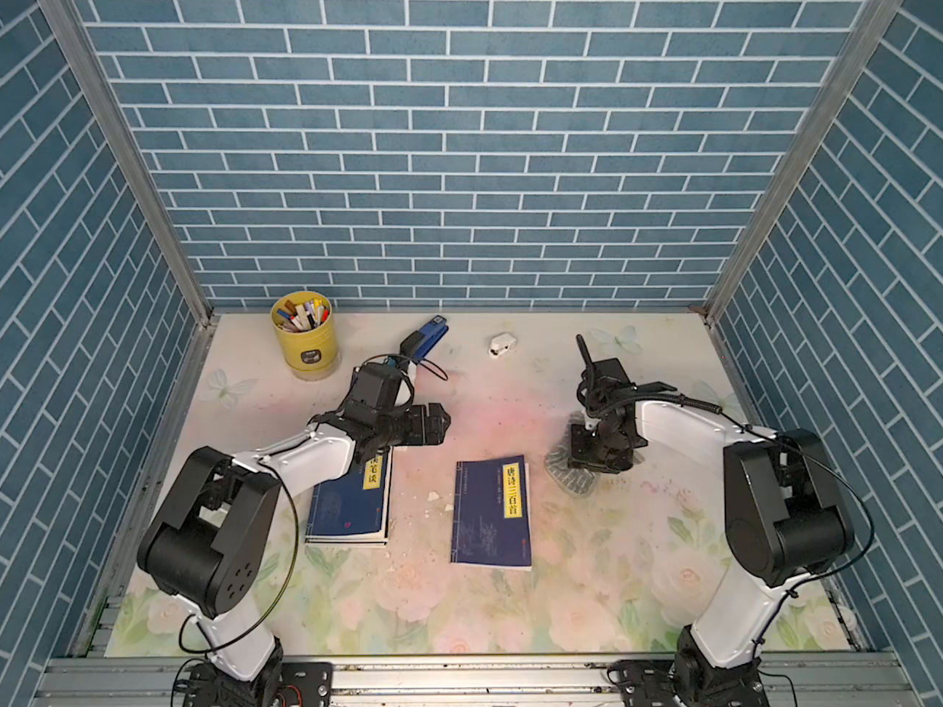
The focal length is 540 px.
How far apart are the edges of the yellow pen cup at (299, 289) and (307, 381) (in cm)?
18.3
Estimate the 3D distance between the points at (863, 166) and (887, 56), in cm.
15.6
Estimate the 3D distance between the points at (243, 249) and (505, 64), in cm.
63.5
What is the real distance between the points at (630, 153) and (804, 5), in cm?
30.4
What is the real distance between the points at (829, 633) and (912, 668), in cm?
9.8
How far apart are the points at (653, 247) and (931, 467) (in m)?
0.604
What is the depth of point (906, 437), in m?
0.758
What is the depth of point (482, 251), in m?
1.138
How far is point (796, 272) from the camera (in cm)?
99.9
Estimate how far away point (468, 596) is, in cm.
84.0
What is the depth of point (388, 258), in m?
1.161
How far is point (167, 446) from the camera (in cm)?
103.4
